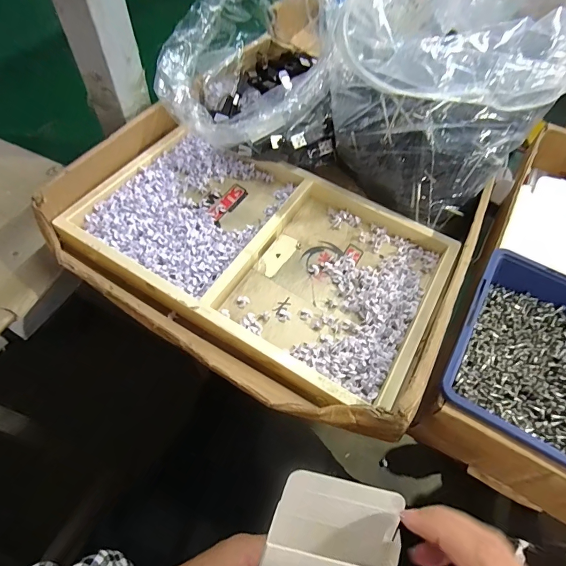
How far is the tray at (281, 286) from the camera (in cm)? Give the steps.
Edges: (66, 209), (412, 365)
Physical size: about 35.5 cm
Size in the image = sqrt((412 - 66)^2 + (365 - 209)^2) = 380 px
Focal length: about 370 px
Depth = focal length * physical size / size in the image = 370 * 35.5 / 380 = 34.6 cm
